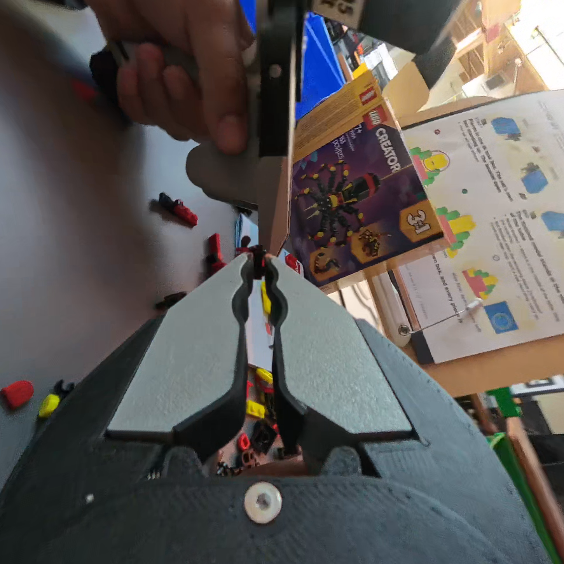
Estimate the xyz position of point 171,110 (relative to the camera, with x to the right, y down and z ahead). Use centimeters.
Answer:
(-6.5, -10.0, 18.0)

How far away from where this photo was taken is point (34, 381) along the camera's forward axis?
0.370ft

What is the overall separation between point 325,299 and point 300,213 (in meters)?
0.266

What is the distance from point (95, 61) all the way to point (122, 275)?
0.430 ft

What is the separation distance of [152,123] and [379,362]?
19.1 centimetres

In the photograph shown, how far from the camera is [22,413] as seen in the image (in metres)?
0.106

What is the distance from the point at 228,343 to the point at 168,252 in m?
0.130

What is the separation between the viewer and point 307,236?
350mm

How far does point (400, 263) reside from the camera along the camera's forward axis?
1.073 ft

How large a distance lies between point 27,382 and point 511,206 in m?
0.463

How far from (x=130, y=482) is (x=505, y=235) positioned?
1.410 feet

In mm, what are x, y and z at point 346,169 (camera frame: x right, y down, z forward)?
(65, -117, 332)

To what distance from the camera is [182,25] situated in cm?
15.5

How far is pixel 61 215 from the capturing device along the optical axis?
0.145 meters

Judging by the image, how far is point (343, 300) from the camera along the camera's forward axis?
0.430 m

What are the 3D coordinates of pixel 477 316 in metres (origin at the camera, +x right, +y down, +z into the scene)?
(0.207, 0.037, 0.351)

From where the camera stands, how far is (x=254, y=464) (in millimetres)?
184

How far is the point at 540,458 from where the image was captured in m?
2.346
